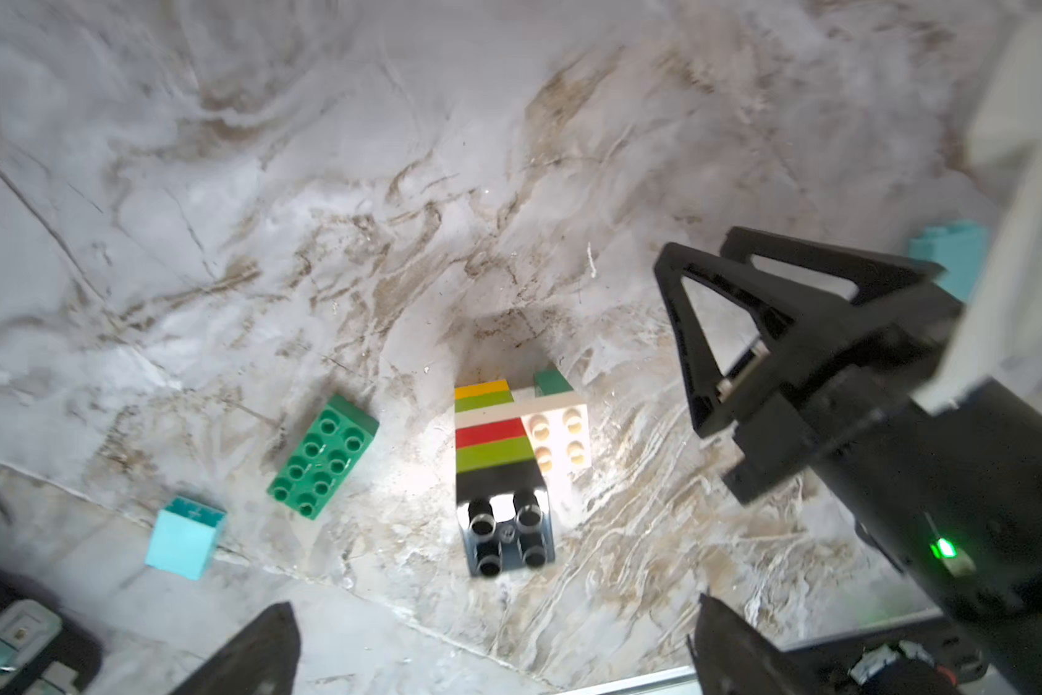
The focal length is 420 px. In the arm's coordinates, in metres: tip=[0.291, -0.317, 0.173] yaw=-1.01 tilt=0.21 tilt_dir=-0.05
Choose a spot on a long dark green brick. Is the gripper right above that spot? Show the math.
Long dark green brick: pixel (324, 465)
Where the gripper would land: (478, 497)
Gap right in the image ≈ -0.081 m
Gap up in the image ≈ -0.033 m, after correcting for the viewing angle (in raw pixels, the point is above the landing spot)
Image right, in the arm's axes = (cos(yaw), sin(yaw)) = (cos(-1.01), sin(-1.01)) = (0.532, -0.847)
Image up, in the arm's axes = (-sin(yaw), cos(yaw)) = (0.847, 0.532)
Move = gap right * image right + gap up * image up = -0.081 * (0.532, -0.847) + (-0.033) * (0.847, 0.532) = (-0.071, 0.051) m
Goal = tip + move = (0.291, -0.317) + (-0.071, 0.051) = (0.220, -0.266) m
Length of the move = sqrt((-0.071)^2 + 0.051^2) = 0.087 m
Lined up (within 0.02 m)? 0.087 >= 0.02, so no
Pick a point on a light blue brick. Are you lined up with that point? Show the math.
Light blue brick: pixel (185, 538)
Where the gripper would land: (478, 497)
Gap right in the image ≈ -0.167 m
Gap up in the image ≈ -0.076 m
Image right, in the arm's axes = (cos(yaw), sin(yaw)) = (cos(-1.01), sin(-1.01)) = (0.532, -0.847)
Image up, in the arm's axes = (-sin(yaw), cos(yaw)) = (0.847, 0.532)
Move = gap right * image right + gap up * image up = -0.167 * (0.532, -0.847) + (-0.076) * (0.847, 0.532) = (-0.153, 0.101) m
Goal = tip + move = (0.291, -0.317) + (-0.153, 0.101) = (0.138, -0.216) m
Length of the move = sqrt((-0.153)^2 + 0.101^2) = 0.183 m
Lined up (within 0.02 m)? 0.183 >= 0.02, so no
